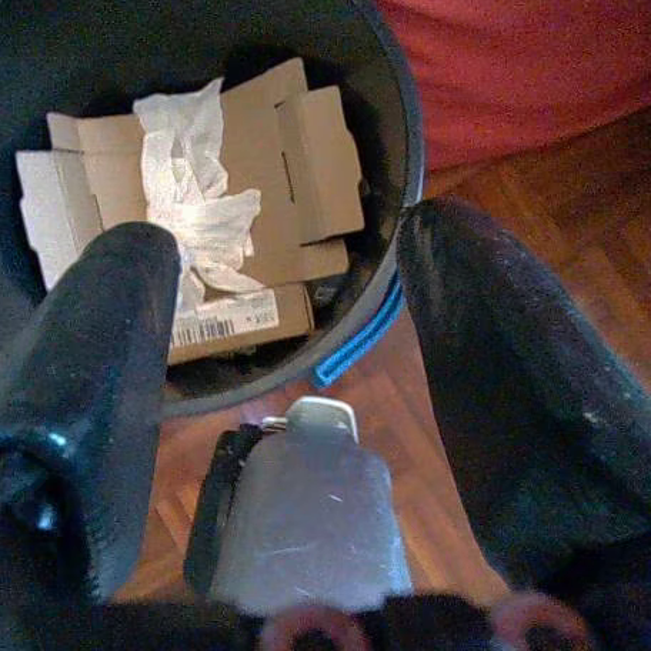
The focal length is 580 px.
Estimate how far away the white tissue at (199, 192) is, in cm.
44.6
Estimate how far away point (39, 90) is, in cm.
39.0
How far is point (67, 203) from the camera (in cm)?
43.1
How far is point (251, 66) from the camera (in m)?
0.405
